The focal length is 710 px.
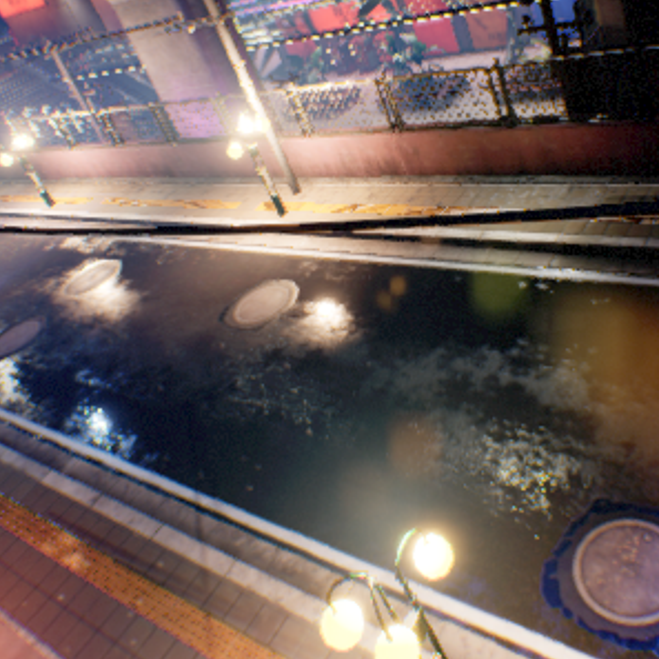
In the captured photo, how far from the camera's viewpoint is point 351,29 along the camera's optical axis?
24488mm

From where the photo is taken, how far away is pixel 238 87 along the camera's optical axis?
62.3 ft

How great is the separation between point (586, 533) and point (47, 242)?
1702 cm

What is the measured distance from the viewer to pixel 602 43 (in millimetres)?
20898

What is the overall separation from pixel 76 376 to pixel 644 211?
43.0 feet

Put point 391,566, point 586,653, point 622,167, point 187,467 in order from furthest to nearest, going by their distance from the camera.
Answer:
point 622,167 → point 187,467 → point 391,566 → point 586,653

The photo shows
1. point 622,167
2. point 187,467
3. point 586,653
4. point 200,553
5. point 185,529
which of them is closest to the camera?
point 586,653

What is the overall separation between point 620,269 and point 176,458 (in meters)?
6.95

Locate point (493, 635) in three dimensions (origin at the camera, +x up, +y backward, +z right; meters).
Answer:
(-2.75, -6.99, 1.55)

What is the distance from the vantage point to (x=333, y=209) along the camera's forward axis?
1464 cm

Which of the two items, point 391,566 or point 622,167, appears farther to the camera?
point 622,167

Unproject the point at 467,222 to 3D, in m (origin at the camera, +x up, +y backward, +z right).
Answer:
(0.35, -2.21, 0.44)

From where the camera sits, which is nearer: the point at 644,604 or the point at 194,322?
the point at 644,604

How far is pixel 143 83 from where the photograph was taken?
162 feet

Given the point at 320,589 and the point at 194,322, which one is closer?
the point at 320,589

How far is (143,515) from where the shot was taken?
386 inches

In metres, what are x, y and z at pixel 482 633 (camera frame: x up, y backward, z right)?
(-2.75, -7.05, 1.46)

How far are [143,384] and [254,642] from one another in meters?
5.87

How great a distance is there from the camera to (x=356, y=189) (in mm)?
15009

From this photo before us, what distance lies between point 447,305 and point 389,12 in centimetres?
3114

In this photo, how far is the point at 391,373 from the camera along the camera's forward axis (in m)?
10.3

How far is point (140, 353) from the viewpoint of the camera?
13470 mm

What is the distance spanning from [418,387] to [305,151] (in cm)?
789
